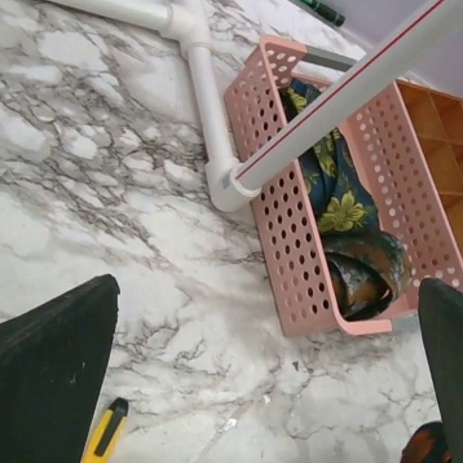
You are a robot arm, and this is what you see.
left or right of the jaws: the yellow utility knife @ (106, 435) My answer: left.
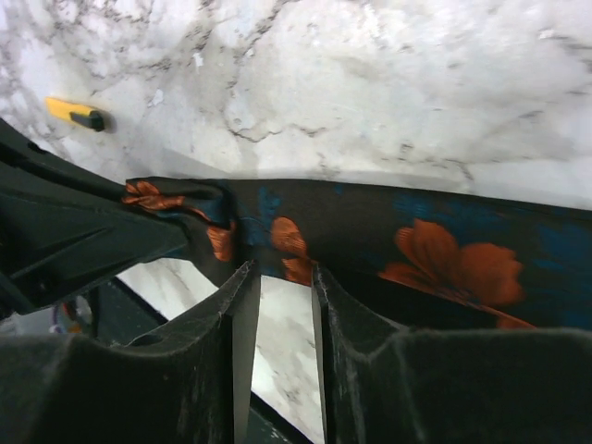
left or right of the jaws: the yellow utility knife My answer: left.
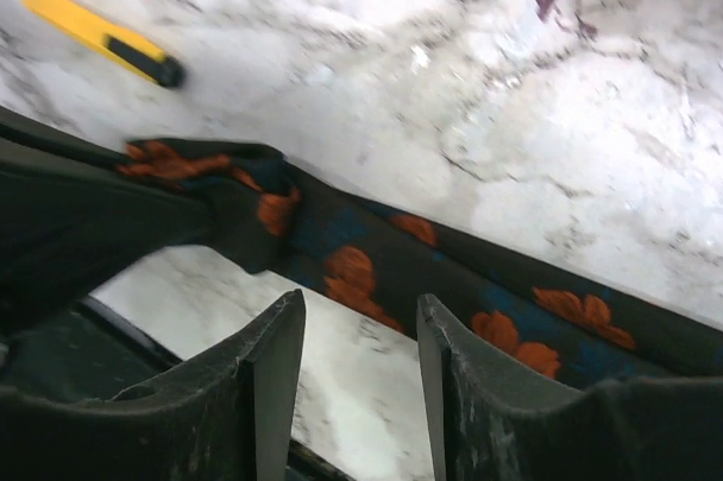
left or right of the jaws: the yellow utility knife My answer: left.
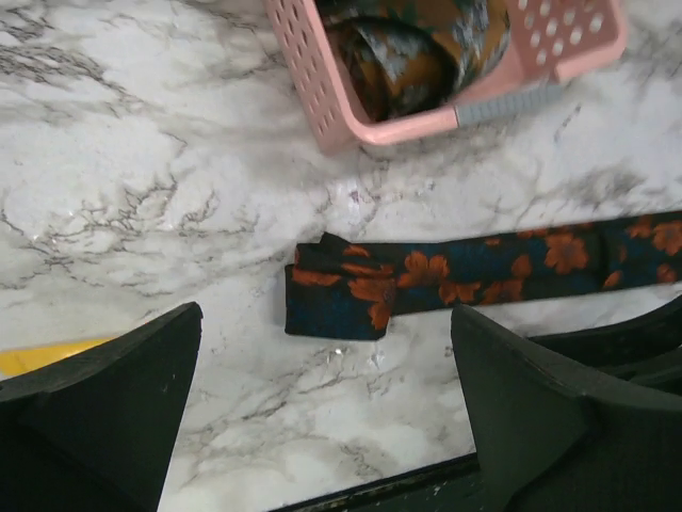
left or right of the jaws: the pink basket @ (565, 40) My answer: right.
